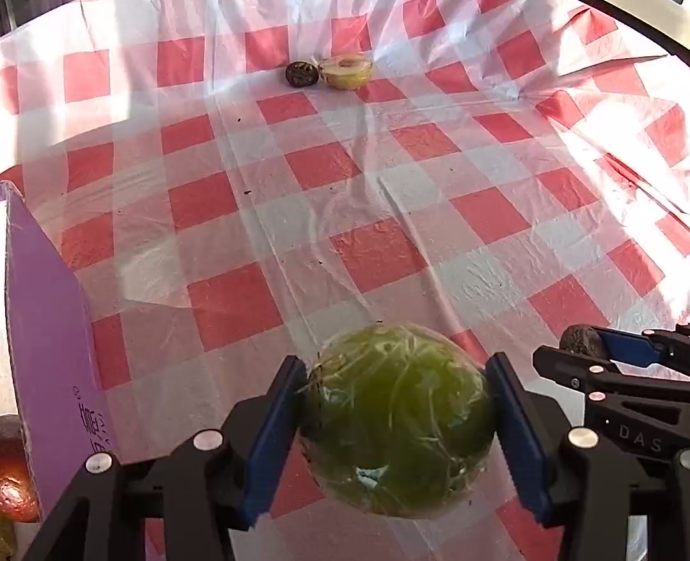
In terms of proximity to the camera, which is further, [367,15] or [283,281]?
[367,15]

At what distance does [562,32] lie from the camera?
0.353m

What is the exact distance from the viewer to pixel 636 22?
1.211 ft

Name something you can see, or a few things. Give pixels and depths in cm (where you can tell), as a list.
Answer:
- green plastic-wrapped fruit (399, 428): 8.4 cm
- red-brown fruit (2, 458)

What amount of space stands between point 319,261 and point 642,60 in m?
0.401

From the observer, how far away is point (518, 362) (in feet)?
0.793

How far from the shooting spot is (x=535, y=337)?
0.828 feet

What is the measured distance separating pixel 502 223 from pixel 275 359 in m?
0.214

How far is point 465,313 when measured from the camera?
0.859 feet

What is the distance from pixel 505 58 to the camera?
1.399 feet

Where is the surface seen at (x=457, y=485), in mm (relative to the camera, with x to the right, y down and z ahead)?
(26, 51, 85)

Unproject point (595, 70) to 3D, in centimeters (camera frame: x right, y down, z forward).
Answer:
(28.0, -24.4, 33.9)

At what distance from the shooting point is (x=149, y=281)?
0.266 m

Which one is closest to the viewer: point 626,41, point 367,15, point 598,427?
point 598,427

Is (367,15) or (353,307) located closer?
(353,307)

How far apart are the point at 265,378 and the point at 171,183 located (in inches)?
7.98

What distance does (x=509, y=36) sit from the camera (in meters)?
0.409

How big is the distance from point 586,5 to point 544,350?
41.9 cm
